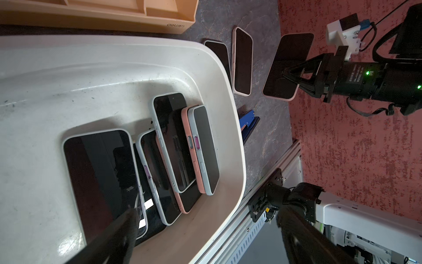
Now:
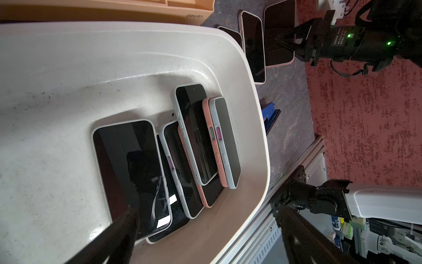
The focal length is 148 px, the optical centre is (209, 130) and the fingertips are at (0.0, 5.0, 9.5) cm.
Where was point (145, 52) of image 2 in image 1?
[121, 61]
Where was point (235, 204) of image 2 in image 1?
[212, 209]
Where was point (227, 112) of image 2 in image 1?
[207, 120]
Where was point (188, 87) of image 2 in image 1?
[167, 96]
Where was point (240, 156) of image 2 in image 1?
[219, 162]
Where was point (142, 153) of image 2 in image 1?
[117, 162]
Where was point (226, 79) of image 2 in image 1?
[206, 88]
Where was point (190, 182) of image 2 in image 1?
[168, 189]
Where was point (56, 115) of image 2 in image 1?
[21, 124]
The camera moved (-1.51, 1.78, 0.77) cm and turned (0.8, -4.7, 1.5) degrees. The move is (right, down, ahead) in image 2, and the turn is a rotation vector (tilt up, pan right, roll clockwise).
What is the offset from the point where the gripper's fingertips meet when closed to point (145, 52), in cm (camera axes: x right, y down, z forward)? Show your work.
Same point in image 1: (121, 61)
Lens distortion: small
Corrected for the turn = (121, 61) rotated by (-0.8, 4.7, -1.5) degrees = (136, 68)
Shift in y = 68 - 52 = 16 px
Pixels from centre = 68 - 130 = -62 px
Depth = (focal length * move down - pixels from centre * move ahead) / shift = (148 * 1.78 - (-62) * 0.77) / 16 = (263.44 - (-47.74)) / 16 = 311.18 / 16 = 19.4 cm
Right of the camera ≈ -8.5 cm
Down from the camera ≈ -9.7 cm
From the fingertips = (right, down, depth) - fingertips = (-8.5, -9.7, 19.4) - (0.0, 5.0, 9.5) = (-8.5, -14.7, 9.9) cm
Would the fingertips close on that exact spot? no
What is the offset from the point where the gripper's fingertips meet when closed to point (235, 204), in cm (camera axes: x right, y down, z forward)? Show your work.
Same point in image 1: (212, 209)
Lens distortion: small
Corrected for the turn = (212, 209) rotated by (-0.8, 4.7, -1.5) degrees = (226, 212)
Shift in x = 226 - 235 = -9 px, too small to triangulate
Estimated depth ≈ 27.1 cm
Right of the camera ≈ 4.7 cm
Down from the camera ≈ 12.7 cm
From the fingertips = (right, down, depth) - fingertips = (4.7, 12.7, 27.1) - (0.0, 5.0, 9.5) = (4.7, 7.7, 17.6) cm
Would the fingertips close on that exact spot? no
